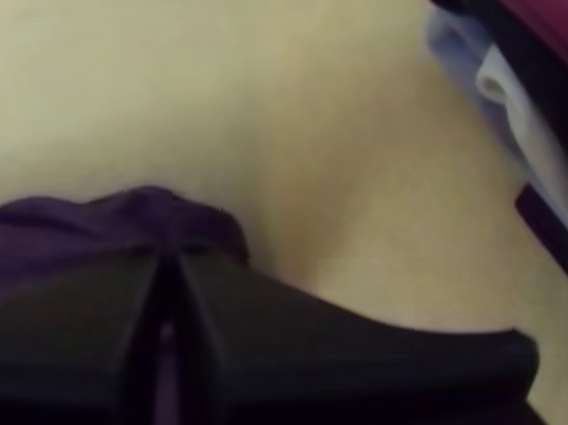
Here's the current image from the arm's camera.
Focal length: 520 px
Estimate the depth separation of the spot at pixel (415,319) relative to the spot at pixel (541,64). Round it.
approximately 8 cm
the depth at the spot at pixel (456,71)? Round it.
approximately 15 cm
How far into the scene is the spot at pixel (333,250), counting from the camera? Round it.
approximately 19 cm
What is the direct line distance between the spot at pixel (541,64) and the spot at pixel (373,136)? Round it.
approximately 9 cm
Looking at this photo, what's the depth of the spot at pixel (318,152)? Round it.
approximately 19 cm
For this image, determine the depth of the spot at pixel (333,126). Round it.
approximately 19 cm
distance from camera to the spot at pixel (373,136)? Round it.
approximately 19 cm
